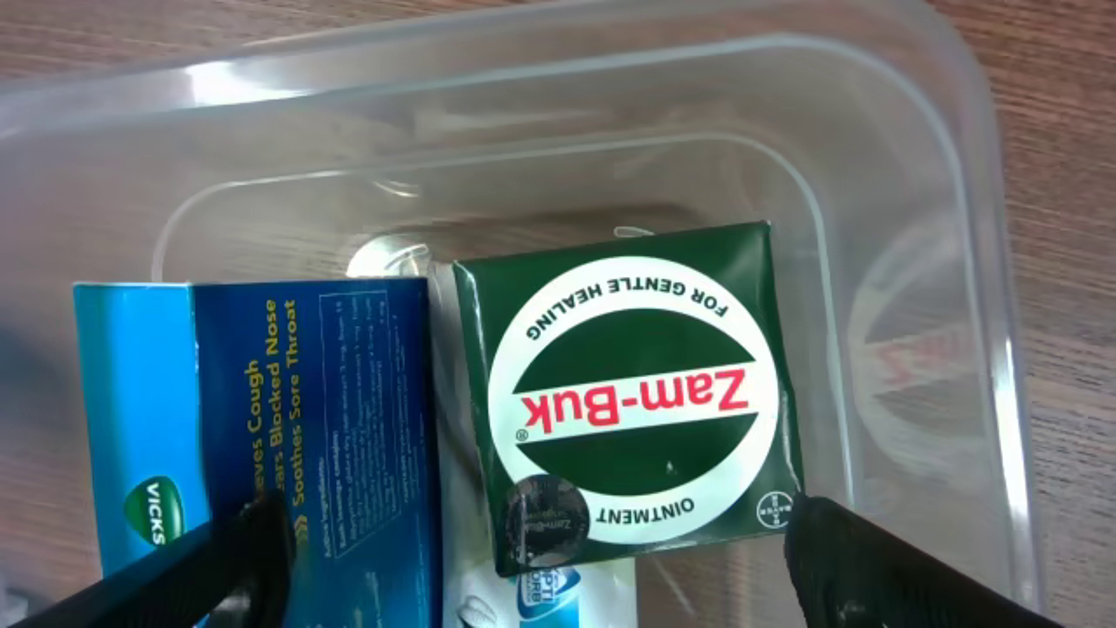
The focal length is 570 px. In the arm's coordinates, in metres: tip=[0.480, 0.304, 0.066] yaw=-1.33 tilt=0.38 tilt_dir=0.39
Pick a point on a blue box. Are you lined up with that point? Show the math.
Blue box: pixel (257, 384)
Spot straight below the gripper: (556, 492)
Offset right in the picture ≈ -0.044 m
Offset up in the picture ≈ 0.024 m
Picture right, in the arm's axes = (cos(yaw), sin(yaw)) = (cos(-1.33), sin(-1.33)) = (0.238, -0.971)
Picture up, in the arm's axes = (-sin(yaw), cos(yaw)) = (0.971, 0.238)
Move = offset right × picture right + offset up × picture up = -0.044 × (0.238, -0.971) + 0.024 × (0.971, 0.238) = (0.013, 0.048) m
New position = tip + move = (0.480, 0.304) + (0.013, 0.048) = (0.493, 0.352) m
Length of the move = √(0.013² + 0.048²) = 0.050 m
Lined up (within 0.02 m)? 0.050 ≥ 0.02, so no
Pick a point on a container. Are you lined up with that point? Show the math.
Container: pixel (567, 122)
Spot straight below the gripper: (556, 492)
Offset right in the picture ≈ -0.001 m
Offset up in the picture ≈ 0.086 m
Picture right, in the arm's axes = (cos(yaw), sin(yaw)) = (cos(-1.33), sin(-1.33)) = (0.238, -0.971)
Picture up, in the arm's axes = (-sin(yaw), cos(yaw)) = (0.971, 0.238)
Move = offset right × picture right + offset up × picture up = -0.001 × (0.238, -0.971) + 0.086 × (0.971, 0.238) = (0.083, 0.021) m
New position = tip + move = (0.480, 0.304) + (0.083, 0.021) = (0.563, 0.325) m
Length of the move = √(0.083² + 0.021²) = 0.086 m
Lined up (within 0.02 m)? 0.086 ≥ 0.02, so no
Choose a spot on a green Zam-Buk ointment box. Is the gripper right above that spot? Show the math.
Green Zam-Buk ointment box: pixel (633, 398)
Spot straight below the gripper: (556, 492)
Offset right in the picture ≈ 0.015 m
Offset up in the picture ≈ 0.018 m
Picture right, in the arm's axes = (cos(yaw), sin(yaw)) = (cos(-1.33), sin(-1.33)) = (0.238, -0.971)
Picture up, in the arm's axes = (-sin(yaw), cos(yaw)) = (0.971, 0.238)
Move = offset right × picture right + offset up × picture up = 0.015 × (0.238, -0.971) + 0.018 × (0.971, 0.238) = (0.021, -0.010) m
New position = tip + move = (0.480, 0.304) + (0.021, -0.010) = (0.501, 0.294) m
Length of the move = √(0.021² + (-0.010)²) = 0.023 m
Lined up (within 0.02 m)? 0.023 ≥ 0.02, so no
